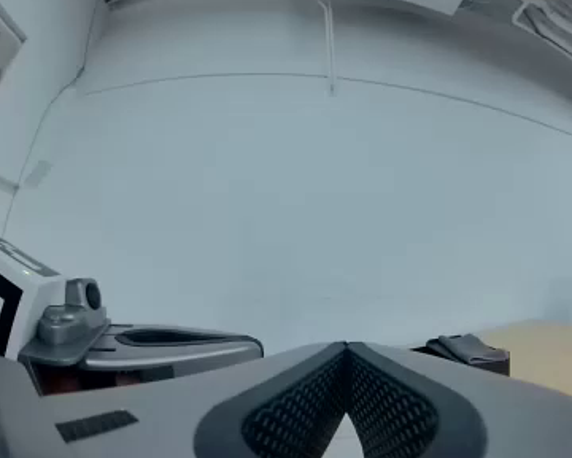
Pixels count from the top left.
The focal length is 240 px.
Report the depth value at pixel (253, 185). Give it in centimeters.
106.3 centimeters.
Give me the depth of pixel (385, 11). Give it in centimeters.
126.8 centimeters.
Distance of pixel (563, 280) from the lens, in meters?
0.815 meters.
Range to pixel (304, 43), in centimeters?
117.9 centimeters.
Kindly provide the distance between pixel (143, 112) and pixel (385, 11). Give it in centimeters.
171.9 centimeters.
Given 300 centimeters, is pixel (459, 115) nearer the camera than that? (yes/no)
Yes.
